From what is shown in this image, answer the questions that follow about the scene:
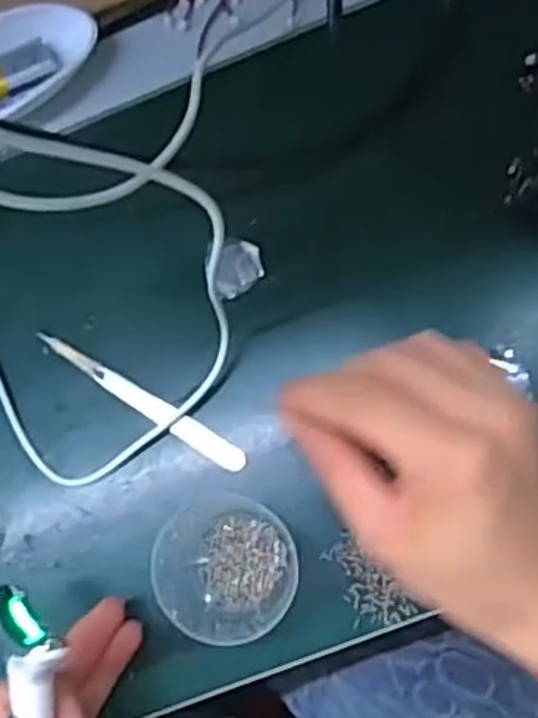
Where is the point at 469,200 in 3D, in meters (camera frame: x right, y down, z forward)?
(0.101, -0.079, 0.439)

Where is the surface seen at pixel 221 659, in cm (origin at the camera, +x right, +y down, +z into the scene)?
(-2.4, 14.9, 41.3)

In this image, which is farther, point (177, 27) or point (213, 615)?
point (177, 27)

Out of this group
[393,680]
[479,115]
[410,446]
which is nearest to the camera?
[410,446]

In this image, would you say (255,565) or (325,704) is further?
(325,704)

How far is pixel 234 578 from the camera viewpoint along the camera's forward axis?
407 millimetres

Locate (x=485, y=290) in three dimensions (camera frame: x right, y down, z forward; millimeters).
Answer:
(108, -33, 431)

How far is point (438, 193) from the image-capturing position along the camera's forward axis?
44.5 cm

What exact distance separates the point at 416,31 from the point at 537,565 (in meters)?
0.276

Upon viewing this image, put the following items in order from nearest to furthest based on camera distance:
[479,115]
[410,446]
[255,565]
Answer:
[410,446]
[255,565]
[479,115]

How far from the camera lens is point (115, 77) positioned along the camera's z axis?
1.495ft

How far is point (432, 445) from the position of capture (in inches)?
11.86

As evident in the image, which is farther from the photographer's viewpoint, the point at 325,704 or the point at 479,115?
the point at 325,704

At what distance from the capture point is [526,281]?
42.4 cm

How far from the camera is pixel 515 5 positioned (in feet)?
1.431

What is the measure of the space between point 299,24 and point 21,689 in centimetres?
34.5

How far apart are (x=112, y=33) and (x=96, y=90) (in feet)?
0.137

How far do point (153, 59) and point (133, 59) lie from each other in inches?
0.44

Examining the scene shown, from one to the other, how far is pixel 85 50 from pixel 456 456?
0.299 metres

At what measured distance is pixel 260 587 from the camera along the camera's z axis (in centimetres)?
39.9

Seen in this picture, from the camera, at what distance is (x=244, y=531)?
406 millimetres

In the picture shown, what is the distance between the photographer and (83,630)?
39.0cm
